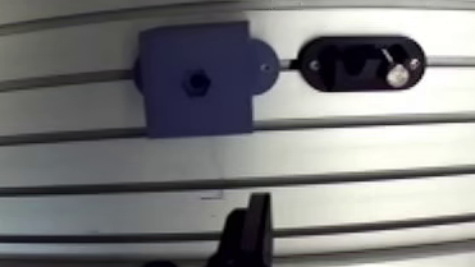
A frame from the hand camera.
Does the black holder at (x=361, y=63) come in wider than 6 cm? (yes/no)
Answer: No
Toward which side of the image, left or right, must the bolt move to be horizontally centred?
Answer: Left
Looking at the picture, would you say the black holder at (x=361, y=63) is left or right of the blue block at (x=197, y=81)?
Answer: Right
